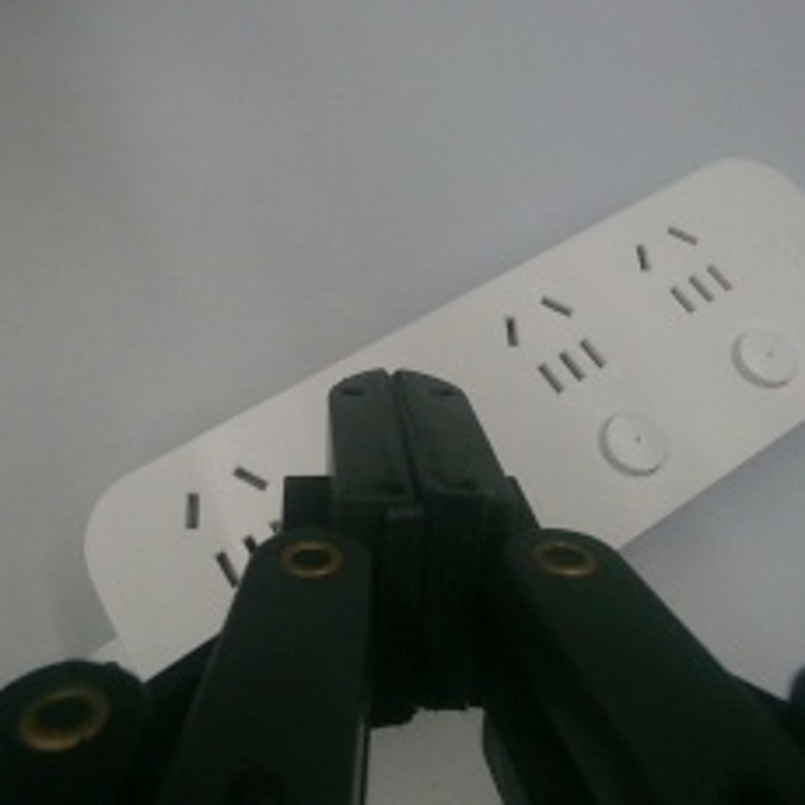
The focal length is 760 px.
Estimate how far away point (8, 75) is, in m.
0.244
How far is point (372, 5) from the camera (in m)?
0.266
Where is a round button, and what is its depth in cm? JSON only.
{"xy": [635, 446], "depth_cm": 16.8}
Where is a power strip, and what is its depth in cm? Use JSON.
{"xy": [645, 355], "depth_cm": 17.8}
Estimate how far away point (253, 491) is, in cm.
16.0
